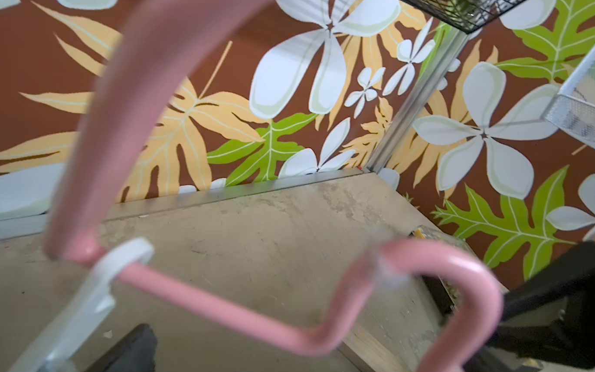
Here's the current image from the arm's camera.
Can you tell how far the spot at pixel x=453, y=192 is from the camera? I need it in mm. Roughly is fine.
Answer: 652 mm.
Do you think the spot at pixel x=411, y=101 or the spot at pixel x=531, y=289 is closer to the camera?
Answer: The spot at pixel x=531, y=289.
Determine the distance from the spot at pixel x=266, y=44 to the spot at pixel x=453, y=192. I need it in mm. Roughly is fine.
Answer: 536 mm.
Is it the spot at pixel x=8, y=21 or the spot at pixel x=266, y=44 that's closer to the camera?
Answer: The spot at pixel x=8, y=21.
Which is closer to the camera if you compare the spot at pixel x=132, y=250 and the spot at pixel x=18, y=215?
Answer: The spot at pixel x=132, y=250.
